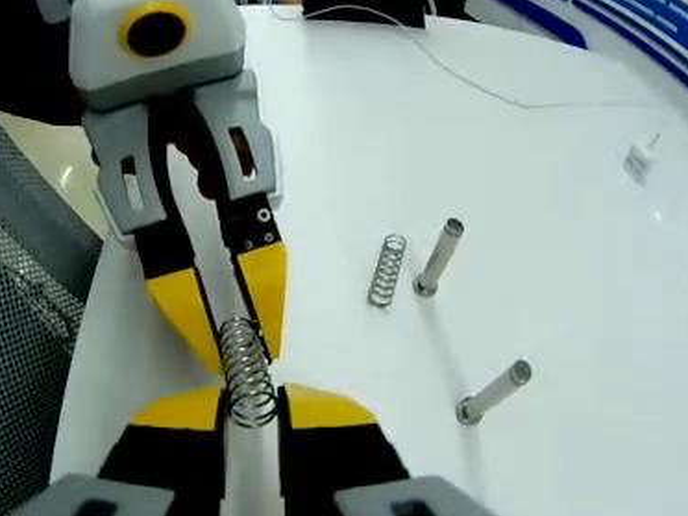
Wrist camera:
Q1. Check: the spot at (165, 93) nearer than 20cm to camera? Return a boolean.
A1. True

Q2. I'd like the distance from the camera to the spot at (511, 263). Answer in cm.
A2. 28.4cm.

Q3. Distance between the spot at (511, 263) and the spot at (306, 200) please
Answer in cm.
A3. 16.8cm.

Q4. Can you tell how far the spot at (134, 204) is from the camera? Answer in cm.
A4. 14.5cm.

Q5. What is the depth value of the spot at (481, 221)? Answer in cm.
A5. 30.8cm.

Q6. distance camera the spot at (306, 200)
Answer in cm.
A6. 29.4cm.

